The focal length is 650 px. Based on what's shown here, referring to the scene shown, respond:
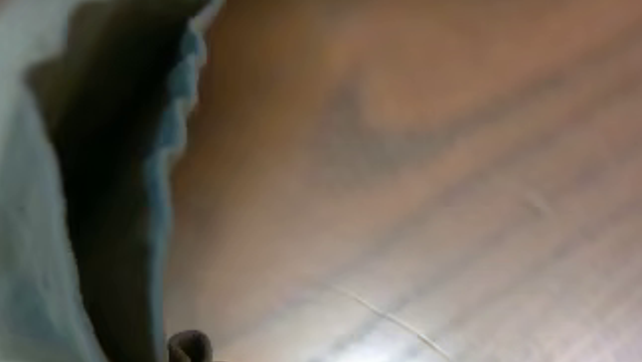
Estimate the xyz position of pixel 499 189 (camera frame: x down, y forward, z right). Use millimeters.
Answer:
(3, 231, 58)

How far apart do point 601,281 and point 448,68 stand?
0.086 metres

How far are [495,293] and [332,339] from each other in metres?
0.058

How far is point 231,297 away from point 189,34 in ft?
0.324

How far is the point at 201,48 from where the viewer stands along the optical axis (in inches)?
9.03

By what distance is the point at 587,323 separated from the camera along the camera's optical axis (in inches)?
9.25

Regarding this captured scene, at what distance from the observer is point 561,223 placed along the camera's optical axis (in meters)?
0.231

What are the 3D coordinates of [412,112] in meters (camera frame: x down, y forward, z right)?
(-0.023, 0.229, 0.029)

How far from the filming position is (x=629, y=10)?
220 mm

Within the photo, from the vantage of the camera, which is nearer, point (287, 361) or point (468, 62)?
point (468, 62)

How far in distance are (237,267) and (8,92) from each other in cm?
11.5

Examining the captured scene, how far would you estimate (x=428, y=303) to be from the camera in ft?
0.781

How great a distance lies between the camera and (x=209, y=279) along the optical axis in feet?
0.796

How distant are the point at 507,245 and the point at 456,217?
0.062 ft

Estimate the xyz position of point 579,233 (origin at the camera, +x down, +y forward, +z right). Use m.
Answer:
(0.017, 0.231, 0.082)

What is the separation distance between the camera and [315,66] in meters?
0.229

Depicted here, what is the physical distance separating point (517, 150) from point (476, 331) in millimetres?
64

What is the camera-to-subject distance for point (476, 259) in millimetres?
235

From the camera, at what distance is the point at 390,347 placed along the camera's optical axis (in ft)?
0.792
